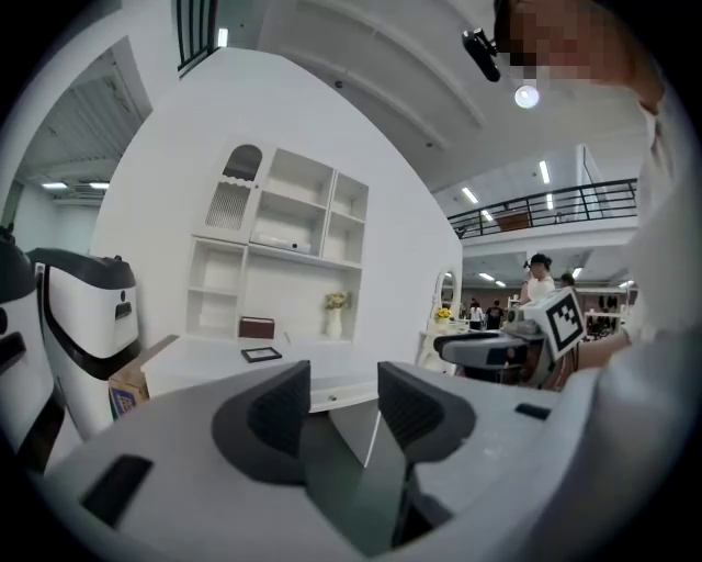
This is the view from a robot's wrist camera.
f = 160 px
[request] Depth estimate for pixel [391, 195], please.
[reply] Depth: 60.3 in.
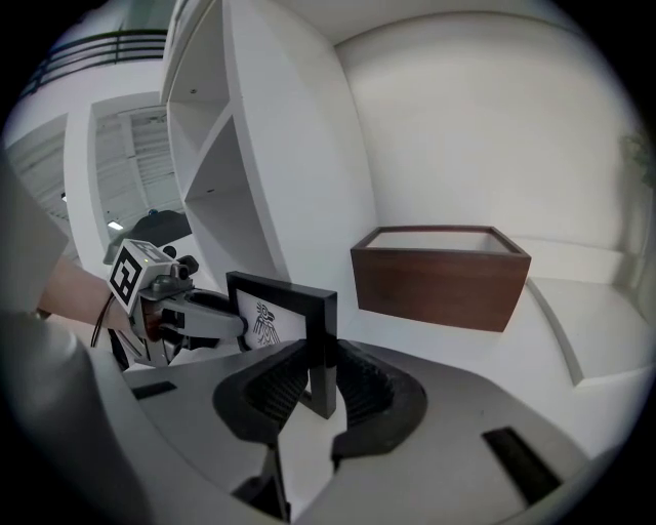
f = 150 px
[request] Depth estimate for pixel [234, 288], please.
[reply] Depth: 5.9 in.
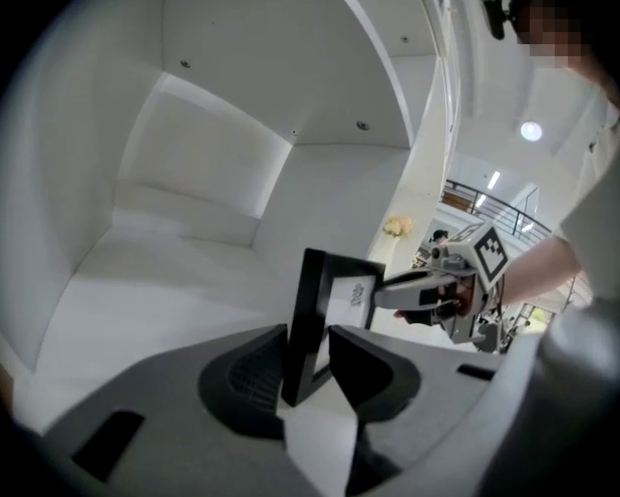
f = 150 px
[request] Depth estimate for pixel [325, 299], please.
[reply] Depth: 3.9 in.
